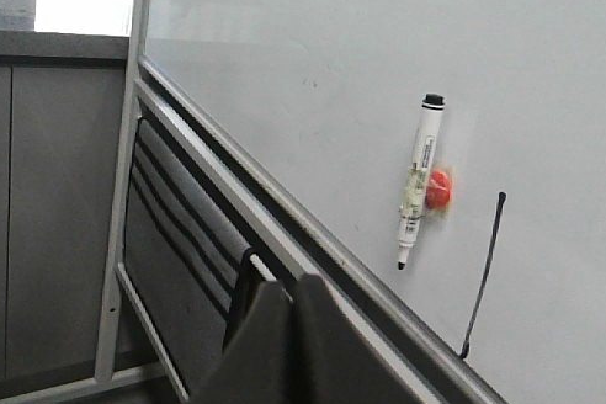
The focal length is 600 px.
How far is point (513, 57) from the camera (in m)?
0.388
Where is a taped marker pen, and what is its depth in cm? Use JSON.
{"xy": [410, 210], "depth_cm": 46.2}
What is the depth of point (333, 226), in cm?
56.1
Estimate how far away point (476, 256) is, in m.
0.422
